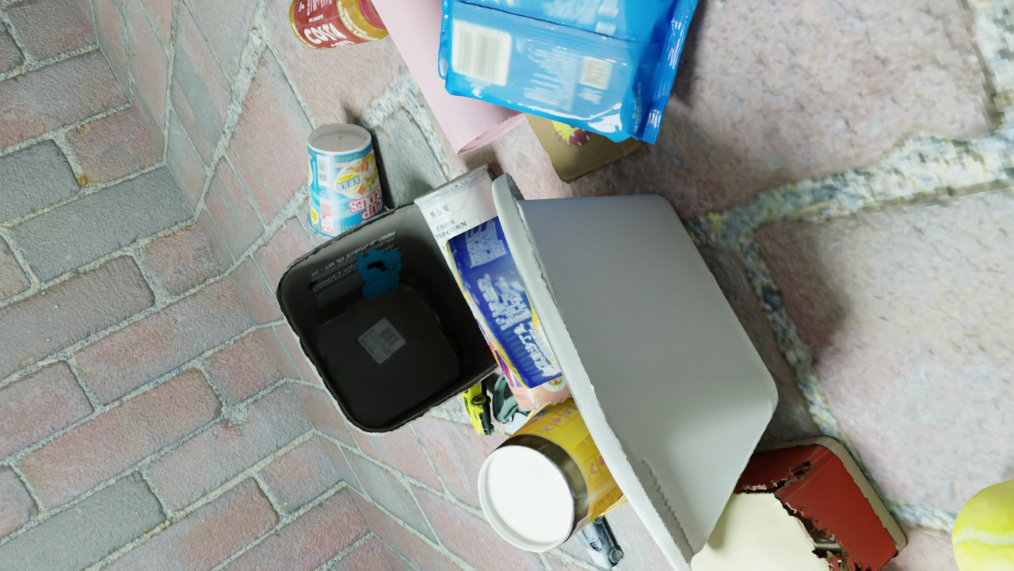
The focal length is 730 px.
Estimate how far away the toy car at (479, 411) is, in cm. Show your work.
Edge pixels: (472, 386), (489, 435)
Physical size across the view ≈ 6.1 cm
Size in pixels = √((489 - 472)² + (435 - 386)²) = 52 px
Depth = focal length × physical size / size in pixels = 730 × 6.1 / 52 = 85.6 cm
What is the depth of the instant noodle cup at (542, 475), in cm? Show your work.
Edge pixels: (487, 520), (598, 448)
Physical size across the view ≈ 11.6 cm
Size in pixels = √((598 - 487)² + (520 - 448)²) = 132 px
Depth = focal length × physical size / size in pixels = 730 × 11.6 / 132 = 64.2 cm
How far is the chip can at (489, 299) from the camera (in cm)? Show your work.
Edge pixels: (449, 181), (559, 402)
Physical size across the view ≈ 22.2 cm
Size in pixels = √((559 - 449)² + (402 - 181)²) = 247 px
Depth = focal length × physical size / size in pixels = 730 × 22.2 / 247 = 65.6 cm
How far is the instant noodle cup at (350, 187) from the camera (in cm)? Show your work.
Edge pixels: (335, 123), (335, 237)
Physical size across the view ≈ 13.1 cm
Size in pixels = 237 - 123 = 114 px
Depth = focal length × physical size / size in pixels = 730 × 13.1 / 114 = 83.9 cm
